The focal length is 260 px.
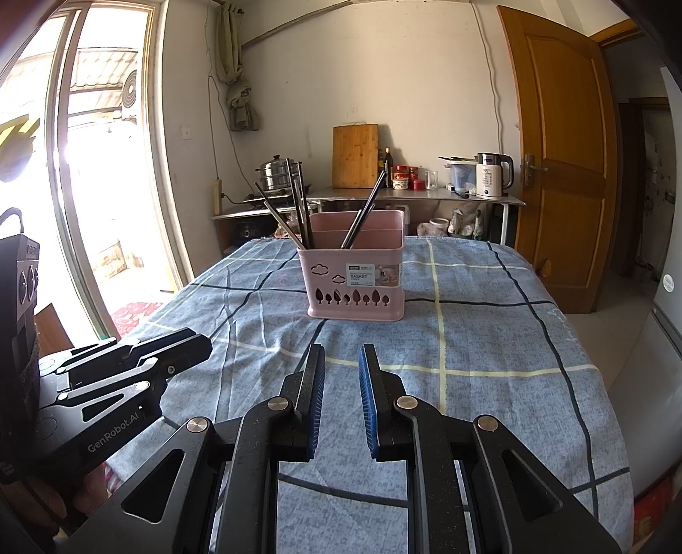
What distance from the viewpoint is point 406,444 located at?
63mm

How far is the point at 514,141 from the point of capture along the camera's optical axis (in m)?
1.293

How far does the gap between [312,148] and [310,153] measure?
1.54 inches

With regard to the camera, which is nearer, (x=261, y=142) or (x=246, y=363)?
(x=246, y=363)

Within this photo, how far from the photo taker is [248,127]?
65.19 inches

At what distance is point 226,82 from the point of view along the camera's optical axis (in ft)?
4.563

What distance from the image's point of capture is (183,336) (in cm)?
16.0

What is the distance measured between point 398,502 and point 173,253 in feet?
5.505

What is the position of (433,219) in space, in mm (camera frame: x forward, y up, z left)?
(1638, 381, -605)

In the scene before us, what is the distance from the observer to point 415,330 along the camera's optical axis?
33.9 cm

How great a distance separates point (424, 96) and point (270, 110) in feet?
3.590

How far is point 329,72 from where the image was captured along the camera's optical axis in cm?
142.0

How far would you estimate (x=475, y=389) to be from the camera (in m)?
0.238

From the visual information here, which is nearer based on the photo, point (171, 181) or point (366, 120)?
point (171, 181)

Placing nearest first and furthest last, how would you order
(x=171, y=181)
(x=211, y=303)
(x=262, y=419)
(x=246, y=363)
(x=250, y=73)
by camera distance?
(x=262, y=419) → (x=246, y=363) → (x=211, y=303) → (x=171, y=181) → (x=250, y=73)

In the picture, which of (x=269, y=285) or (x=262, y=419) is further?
(x=269, y=285)

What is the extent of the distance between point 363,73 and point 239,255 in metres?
1.532

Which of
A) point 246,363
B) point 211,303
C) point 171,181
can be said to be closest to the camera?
point 246,363

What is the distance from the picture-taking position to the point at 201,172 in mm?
1411

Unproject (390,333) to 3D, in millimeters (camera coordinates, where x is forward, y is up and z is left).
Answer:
(346, -76, -67)

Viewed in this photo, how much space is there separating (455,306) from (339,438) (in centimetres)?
27.0

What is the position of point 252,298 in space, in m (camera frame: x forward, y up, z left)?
(0.464, -0.039, 0.161)

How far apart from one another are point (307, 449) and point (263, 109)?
2127 millimetres
